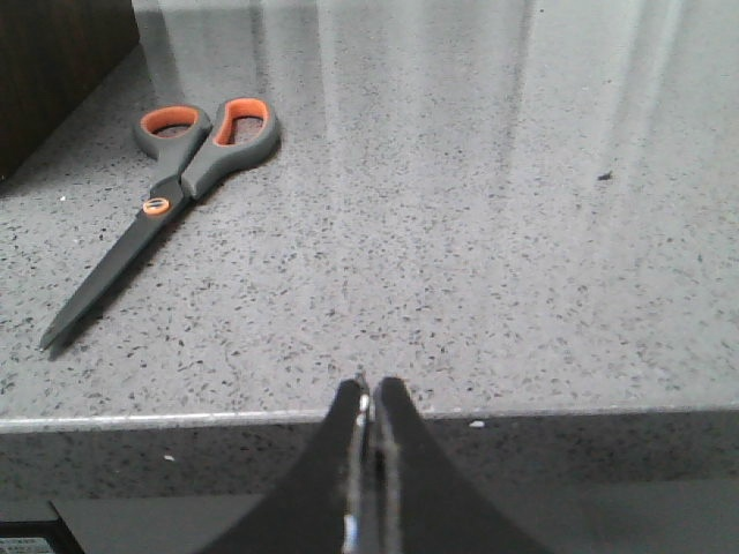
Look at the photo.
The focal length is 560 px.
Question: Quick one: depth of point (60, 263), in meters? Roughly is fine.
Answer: 0.23

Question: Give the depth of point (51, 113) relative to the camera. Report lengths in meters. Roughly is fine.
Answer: 0.32

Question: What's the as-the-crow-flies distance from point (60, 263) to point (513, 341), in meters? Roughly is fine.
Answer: 0.18

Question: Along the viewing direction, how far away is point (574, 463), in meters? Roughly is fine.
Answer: 0.17

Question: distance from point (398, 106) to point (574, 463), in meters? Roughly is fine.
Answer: 0.25

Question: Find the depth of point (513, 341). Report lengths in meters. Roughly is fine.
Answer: 0.19

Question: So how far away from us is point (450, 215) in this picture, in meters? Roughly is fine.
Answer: 0.25

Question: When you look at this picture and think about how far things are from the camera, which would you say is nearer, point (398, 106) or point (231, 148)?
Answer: point (231, 148)

